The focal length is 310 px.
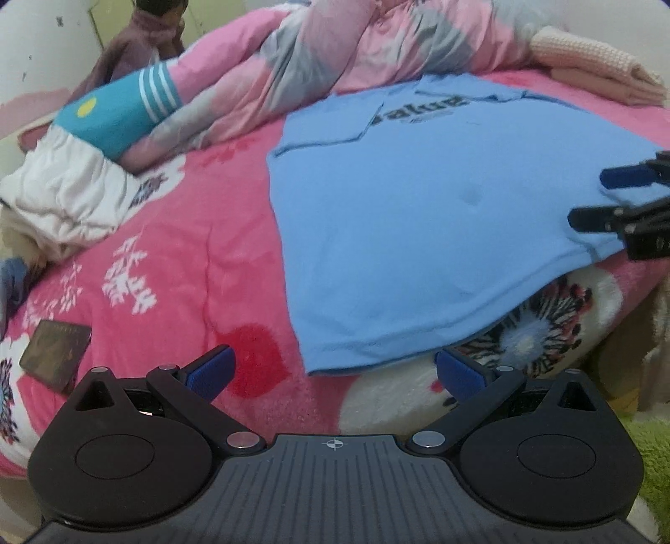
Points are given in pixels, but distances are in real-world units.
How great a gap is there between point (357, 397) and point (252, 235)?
16.1 centimetres

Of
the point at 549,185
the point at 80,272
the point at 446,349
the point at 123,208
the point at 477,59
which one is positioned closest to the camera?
the point at 446,349

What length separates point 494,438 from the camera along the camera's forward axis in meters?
0.056

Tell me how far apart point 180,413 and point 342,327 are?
11.4 cm

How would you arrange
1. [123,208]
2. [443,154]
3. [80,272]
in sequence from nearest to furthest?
[443,154] → [80,272] → [123,208]

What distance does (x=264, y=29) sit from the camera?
0.556m

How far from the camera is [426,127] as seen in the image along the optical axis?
0.354 meters

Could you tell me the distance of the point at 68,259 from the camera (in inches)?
15.77

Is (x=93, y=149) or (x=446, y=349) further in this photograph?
(x=93, y=149)

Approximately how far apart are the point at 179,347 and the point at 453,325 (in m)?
0.176

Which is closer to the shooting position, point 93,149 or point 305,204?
point 305,204

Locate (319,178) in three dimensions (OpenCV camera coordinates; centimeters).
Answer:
(-1.7, -9.9, 30.6)

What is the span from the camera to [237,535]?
35 millimetres

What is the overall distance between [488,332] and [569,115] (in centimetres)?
37.8

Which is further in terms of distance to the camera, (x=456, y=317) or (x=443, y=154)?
(x=443, y=154)

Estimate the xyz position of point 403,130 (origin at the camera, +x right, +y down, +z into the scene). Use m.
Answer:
(0.086, -0.185, 0.362)

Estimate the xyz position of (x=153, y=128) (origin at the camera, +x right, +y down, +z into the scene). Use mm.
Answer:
(-387, -312, 531)

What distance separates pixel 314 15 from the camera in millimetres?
488

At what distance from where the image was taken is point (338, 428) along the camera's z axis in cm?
17.2

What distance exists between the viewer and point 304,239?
0.770 feet

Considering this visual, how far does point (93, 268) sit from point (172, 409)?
376 mm

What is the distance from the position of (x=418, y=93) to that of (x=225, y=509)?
605 mm

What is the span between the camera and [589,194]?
192mm
